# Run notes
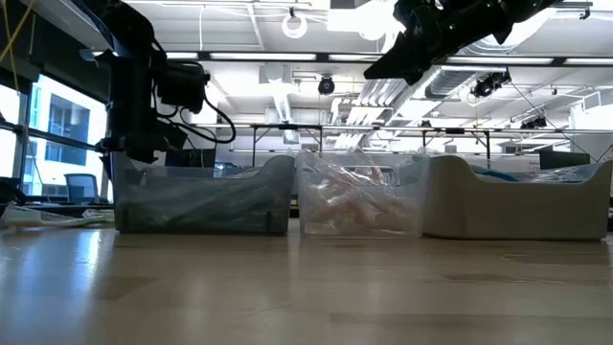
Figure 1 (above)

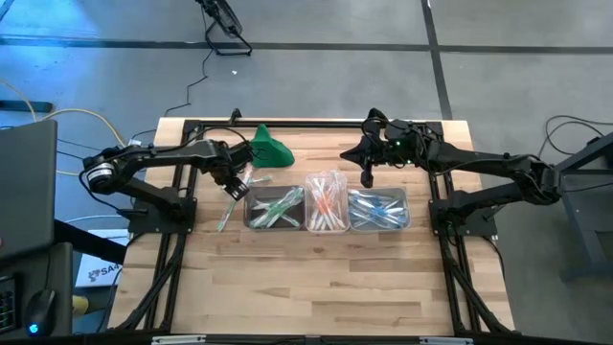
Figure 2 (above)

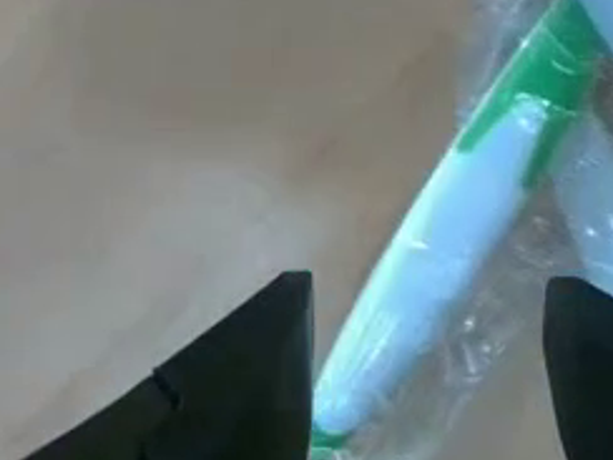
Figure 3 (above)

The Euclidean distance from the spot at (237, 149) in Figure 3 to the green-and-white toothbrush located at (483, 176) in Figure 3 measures 4.2 centimeters.
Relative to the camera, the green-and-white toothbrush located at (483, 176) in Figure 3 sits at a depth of 11.9 centimeters.
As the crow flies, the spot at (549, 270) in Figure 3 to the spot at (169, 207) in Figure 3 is 6.5 centimeters.
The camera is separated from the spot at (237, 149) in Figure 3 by 13.6 centimeters.
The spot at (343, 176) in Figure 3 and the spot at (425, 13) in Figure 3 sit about 3.0 centimeters from each other.
